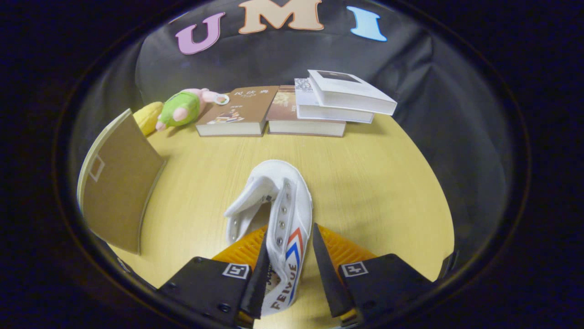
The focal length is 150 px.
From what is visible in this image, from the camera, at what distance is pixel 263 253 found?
96 millimetres

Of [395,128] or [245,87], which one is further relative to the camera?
[245,87]

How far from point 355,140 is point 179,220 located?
396 millimetres

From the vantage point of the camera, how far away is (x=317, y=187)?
232mm

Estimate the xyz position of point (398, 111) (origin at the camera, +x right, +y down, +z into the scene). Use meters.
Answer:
(0.517, -0.340, 0.565)

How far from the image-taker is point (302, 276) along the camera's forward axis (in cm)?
14.0

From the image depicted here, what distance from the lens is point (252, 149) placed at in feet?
0.94

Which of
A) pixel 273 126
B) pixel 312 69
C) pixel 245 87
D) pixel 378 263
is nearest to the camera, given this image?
pixel 378 263

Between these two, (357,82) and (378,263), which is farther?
(357,82)

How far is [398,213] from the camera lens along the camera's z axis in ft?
0.65

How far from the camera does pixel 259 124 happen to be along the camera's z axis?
29.0 centimetres

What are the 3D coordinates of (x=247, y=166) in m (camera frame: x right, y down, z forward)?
(-0.086, -0.009, 0.260)

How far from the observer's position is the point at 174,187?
218 millimetres

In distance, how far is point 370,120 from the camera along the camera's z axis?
0.29 m

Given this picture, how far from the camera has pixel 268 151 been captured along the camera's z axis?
0.940 feet

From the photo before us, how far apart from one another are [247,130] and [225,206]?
0.19m

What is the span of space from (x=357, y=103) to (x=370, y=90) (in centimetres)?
7.4

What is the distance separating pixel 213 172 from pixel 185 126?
25.1 cm

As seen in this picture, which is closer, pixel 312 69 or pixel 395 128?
pixel 395 128

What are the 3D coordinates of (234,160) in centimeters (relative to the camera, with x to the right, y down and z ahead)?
(-11.6, -2.2, 26.9)

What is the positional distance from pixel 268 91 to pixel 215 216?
17.10 inches

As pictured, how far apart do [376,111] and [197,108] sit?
0.46m

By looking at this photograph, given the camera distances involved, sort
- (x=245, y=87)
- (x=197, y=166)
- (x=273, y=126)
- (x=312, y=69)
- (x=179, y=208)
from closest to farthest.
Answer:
(x=179, y=208) → (x=197, y=166) → (x=273, y=126) → (x=245, y=87) → (x=312, y=69)
